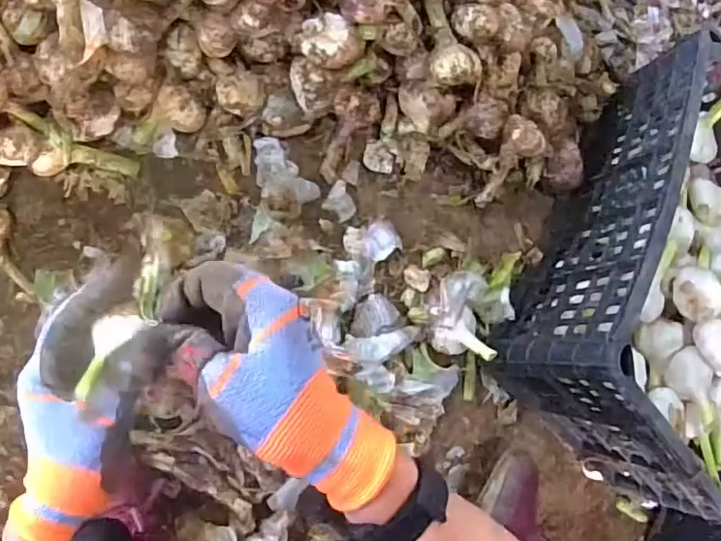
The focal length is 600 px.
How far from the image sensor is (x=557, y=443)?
665 millimetres

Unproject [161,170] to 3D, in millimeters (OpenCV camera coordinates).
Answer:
(-193, -103, 567)

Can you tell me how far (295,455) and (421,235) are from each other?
38.9 cm

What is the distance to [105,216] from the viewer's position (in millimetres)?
546

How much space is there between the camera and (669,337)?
1.902ft

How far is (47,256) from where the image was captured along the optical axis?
51.9cm

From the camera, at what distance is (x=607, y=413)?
52.7 centimetres

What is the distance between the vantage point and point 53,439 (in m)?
0.290

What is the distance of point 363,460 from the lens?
301 mm

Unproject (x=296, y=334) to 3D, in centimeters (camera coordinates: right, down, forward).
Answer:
(-3.2, 3.2, 29.9)

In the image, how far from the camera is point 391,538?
31.4 centimetres

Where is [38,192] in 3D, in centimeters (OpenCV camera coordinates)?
(-30.7, -8.5, 52.0)

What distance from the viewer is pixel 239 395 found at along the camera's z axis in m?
0.285
